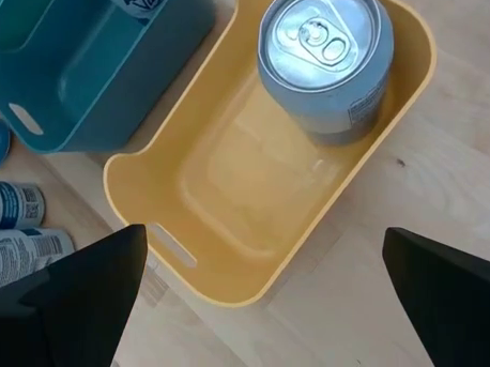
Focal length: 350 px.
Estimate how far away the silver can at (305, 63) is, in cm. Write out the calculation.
Physical size ≈ 5.9 cm
Opposite edges: (258, 63), (389, 63)
Size in the image = 389 - 258 = 131 px
Depth = focal length · physical size / size in the image = 350 · 5.9 / 131 = 15.8 cm
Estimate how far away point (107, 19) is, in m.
0.36
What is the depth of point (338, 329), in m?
0.26
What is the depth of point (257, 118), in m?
0.29
